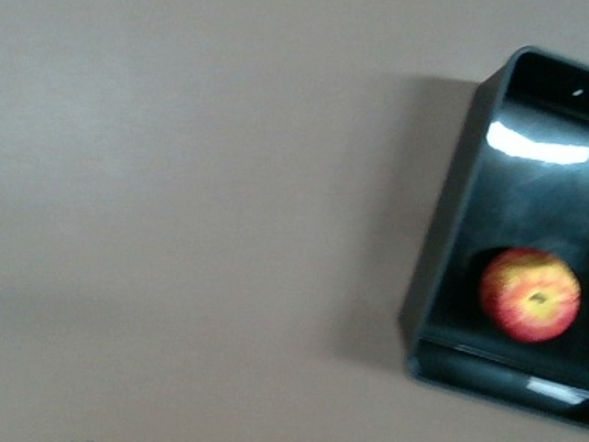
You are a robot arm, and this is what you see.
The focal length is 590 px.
(1) Need depth of the spot at x=498, y=143 from the camera.
a) 495 mm
b) 77 mm
c) 266 mm
d) 143 mm
Solution: a
(2) I'm checking: the spot at x=334, y=255 further than 800 mm from the camera?
a) No
b) Yes
Solution: a
(3) The spot at x=553, y=340 — depth?
a) 250 mm
b) 511 mm
c) 1043 mm
Solution: b
(4) depth of the spot at x=419, y=234
a) 233 mm
b) 108 mm
c) 504 mm
Solution: c
(5) Tell me how far into the scene the spot at x=516, y=374 sits, measured from the camera.
a) 512 mm
b) 1044 mm
c) 251 mm
d) 2128 mm
Solution: a
(6) Depth reading at the spot at x=72, y=221?
a) 799 mm
b) 506 mm
Solution: b
